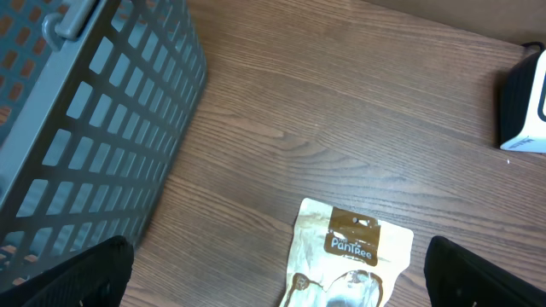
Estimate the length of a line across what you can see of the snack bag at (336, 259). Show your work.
Physical size ≈ 14.8 cm
Opposite edges: (290, 251), (399, 272)
Apparent size = √((399 − 290)² + (272 − 251)²) = 111 px
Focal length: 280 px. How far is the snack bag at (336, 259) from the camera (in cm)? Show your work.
Distance = focal length × physical size / apparent size = 280 × 14.8 / 111 = 37.3 cm
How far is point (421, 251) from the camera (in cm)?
9.2
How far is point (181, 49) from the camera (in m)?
0.32
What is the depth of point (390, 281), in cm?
36.3
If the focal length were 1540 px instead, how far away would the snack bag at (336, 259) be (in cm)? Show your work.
Distance = focal length × physical size / apparent size = 1540 × 14.8 / 111 = 205.3 cm
